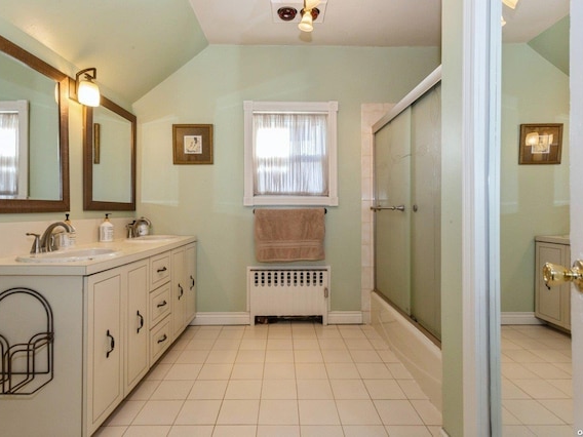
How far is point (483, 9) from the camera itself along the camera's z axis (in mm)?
1013

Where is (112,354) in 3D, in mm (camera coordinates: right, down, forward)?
(-802, 609, 1368)

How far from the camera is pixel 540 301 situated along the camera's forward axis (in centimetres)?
84

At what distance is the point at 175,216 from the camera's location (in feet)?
8.84

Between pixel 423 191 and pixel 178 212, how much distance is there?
200 centimetres

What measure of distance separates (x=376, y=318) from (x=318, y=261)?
67cm

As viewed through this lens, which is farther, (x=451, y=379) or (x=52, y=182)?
(x=52, y=182)

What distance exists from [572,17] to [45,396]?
1921 mm

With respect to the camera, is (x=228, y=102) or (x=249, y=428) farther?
(x=228, y=102)

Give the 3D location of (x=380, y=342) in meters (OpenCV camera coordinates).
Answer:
(0.69, 0.96, 2.36)

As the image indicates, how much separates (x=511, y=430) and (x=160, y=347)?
1.78 m

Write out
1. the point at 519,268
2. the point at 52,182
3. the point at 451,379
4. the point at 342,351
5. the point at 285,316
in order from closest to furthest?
the point at 519,268 → the point at 451,379 → the point at 52,182 → the point at 342,351 → the point at 285,316

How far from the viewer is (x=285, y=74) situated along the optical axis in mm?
2711

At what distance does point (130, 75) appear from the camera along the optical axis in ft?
7.62

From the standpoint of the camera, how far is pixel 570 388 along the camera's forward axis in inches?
26.0

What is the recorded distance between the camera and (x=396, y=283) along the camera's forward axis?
7.27 ft

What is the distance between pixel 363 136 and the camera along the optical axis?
2728mm

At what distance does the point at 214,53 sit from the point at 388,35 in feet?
4.96

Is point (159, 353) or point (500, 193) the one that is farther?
point (159, 353)

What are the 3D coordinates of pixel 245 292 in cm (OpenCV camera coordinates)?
(-41, 66, 271)

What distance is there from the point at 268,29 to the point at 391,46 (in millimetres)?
1127

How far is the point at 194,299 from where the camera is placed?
265 centimetres

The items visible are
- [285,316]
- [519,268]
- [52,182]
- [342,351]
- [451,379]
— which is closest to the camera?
[519,268]
